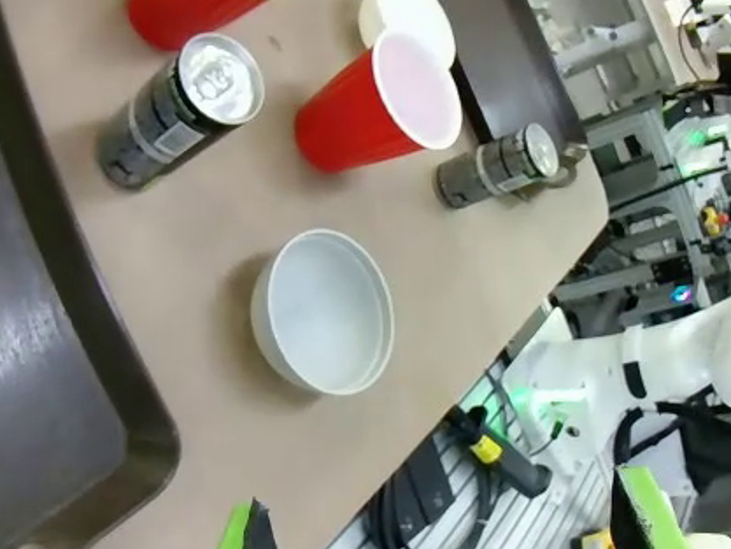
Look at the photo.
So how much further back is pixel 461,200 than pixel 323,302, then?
15.6 centimetres.

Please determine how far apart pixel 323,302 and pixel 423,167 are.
21.3 centimetres.

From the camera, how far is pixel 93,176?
36.6 centimetres.

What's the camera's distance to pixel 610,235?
263.8 centimetres.

